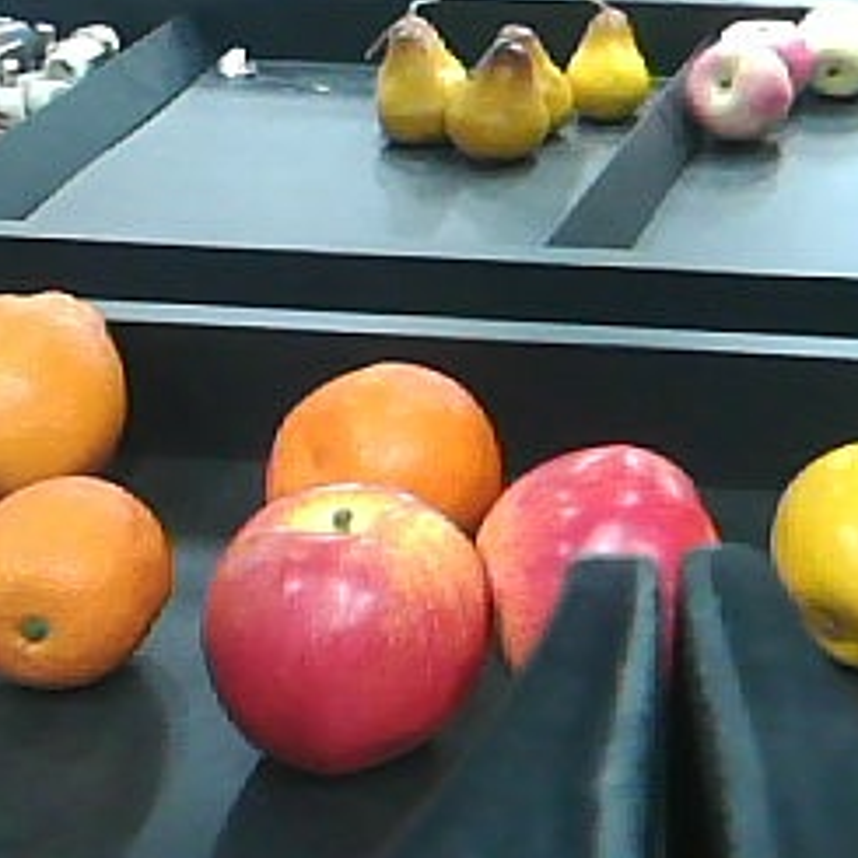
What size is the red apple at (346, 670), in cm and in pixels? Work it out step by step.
Physical size: about 9.5 cm
Edge pixels: (346, 485), (346, 772)
Apparent size = 772 - 485 = 287 px
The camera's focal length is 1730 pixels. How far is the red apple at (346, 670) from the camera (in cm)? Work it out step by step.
Distance = focal length * physical size / apparent size = 1730 * 9.5 / 287 = 57.3 cm
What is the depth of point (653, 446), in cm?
80.6
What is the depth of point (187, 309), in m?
0.825
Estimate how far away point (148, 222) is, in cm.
115.9
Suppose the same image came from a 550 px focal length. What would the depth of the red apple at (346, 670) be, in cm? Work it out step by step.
Distance = focal length * physical size / apparent size = 550 * 9.5 / 287 = 18.2 cm
